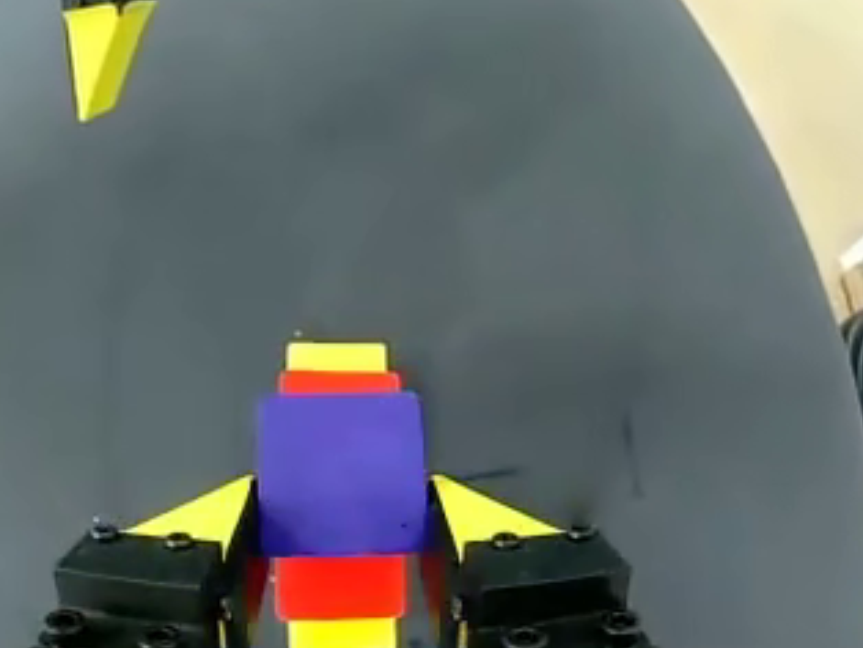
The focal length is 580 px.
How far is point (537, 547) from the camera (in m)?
0.082
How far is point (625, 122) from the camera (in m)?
0.339
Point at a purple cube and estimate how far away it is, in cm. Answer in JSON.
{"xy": [336, 457], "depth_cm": 9.5}
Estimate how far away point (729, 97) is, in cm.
35.9
